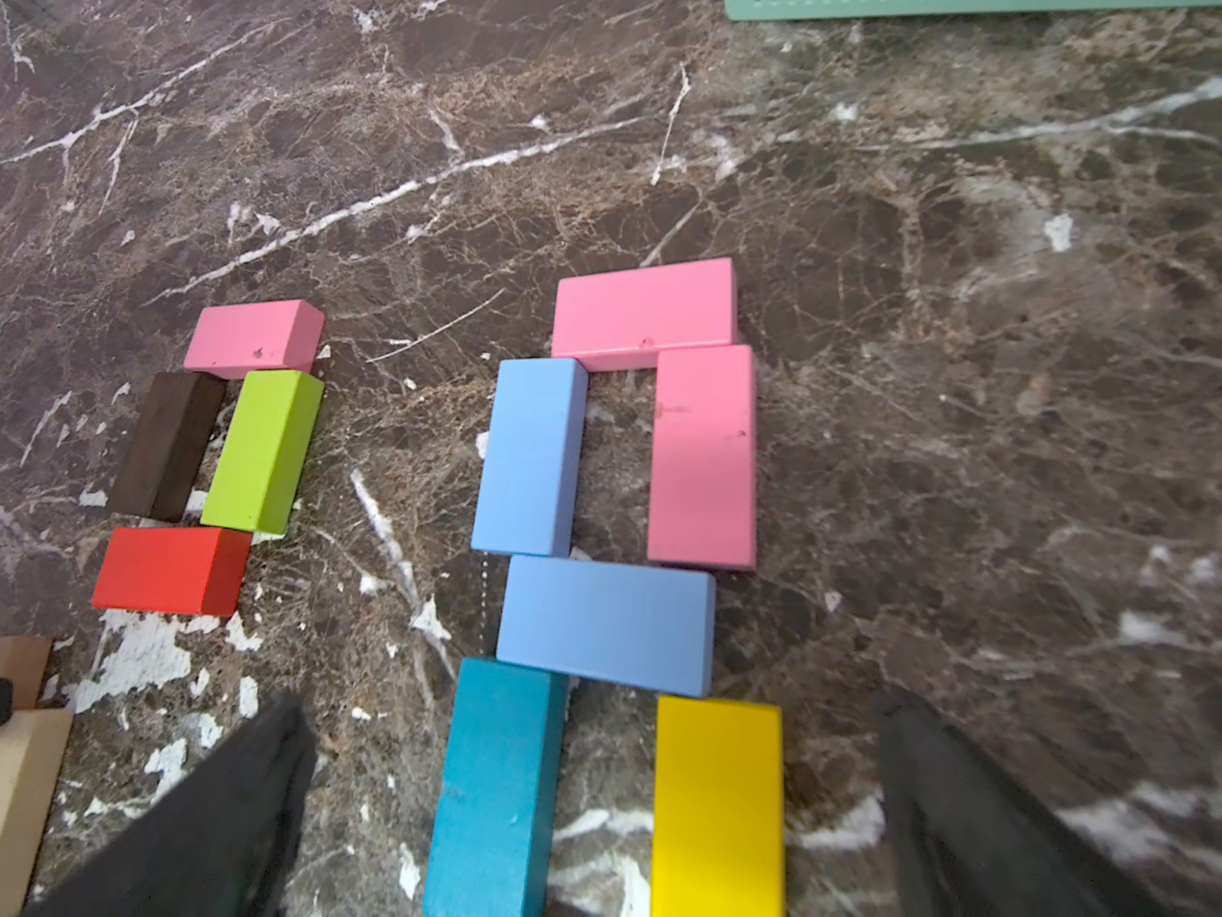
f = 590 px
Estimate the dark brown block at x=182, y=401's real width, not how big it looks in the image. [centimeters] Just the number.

3.3

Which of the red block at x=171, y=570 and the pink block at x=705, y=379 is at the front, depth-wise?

pink block

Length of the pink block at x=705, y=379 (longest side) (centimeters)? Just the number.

6.0

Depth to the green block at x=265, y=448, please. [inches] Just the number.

9.2

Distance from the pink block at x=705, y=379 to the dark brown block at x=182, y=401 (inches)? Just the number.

9.0

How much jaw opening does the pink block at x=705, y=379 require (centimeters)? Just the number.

2.9

